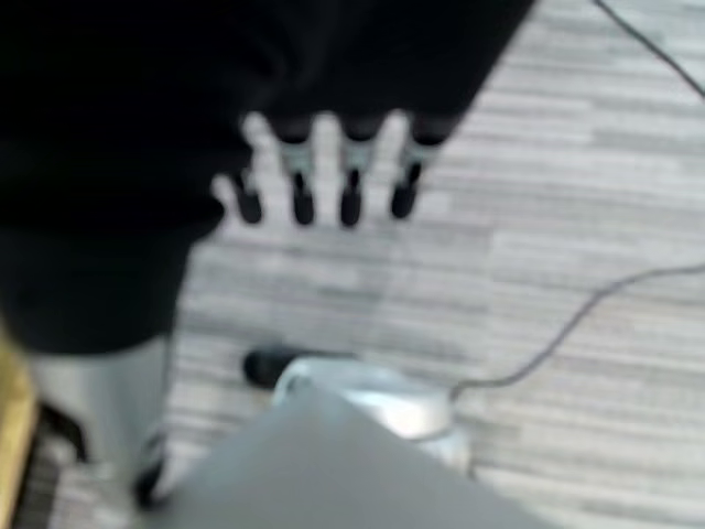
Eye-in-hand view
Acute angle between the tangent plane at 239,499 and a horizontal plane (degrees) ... 59
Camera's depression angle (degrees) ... 75
